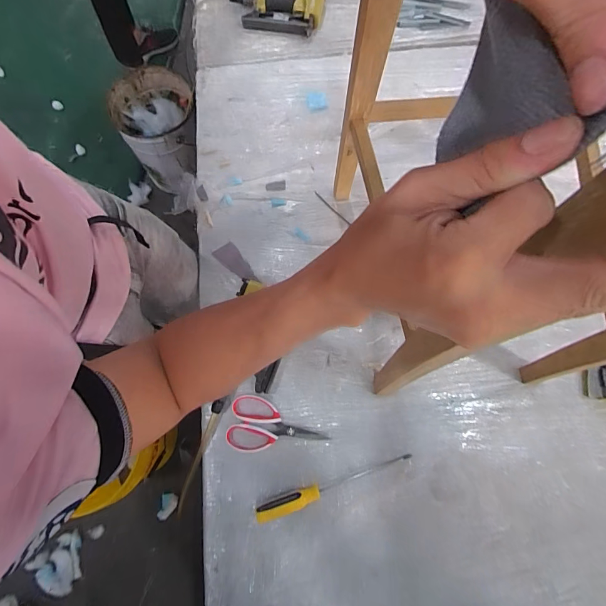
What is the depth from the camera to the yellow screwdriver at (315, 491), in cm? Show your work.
Edges: (255, 515), (411, 456)
True size across the view ≈ 29.4 cm
Size in the image = √((411 - 255)² + (515 - 456)²) = 167 px
Focal length ≈ 360 px
Depth = focal length · true size / size in the image = 360 · 29.4 / 167 = 63.4 cm
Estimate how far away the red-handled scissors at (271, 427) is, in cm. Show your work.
Edges: (226, 437), (330, 437)
True size across the view ≈ 19.4 cm
Size in the image = 330 - 226 = 104 px
Depth = focal length · true size / size in the image = 360 · 19.4 / 104 = 67.2 cm
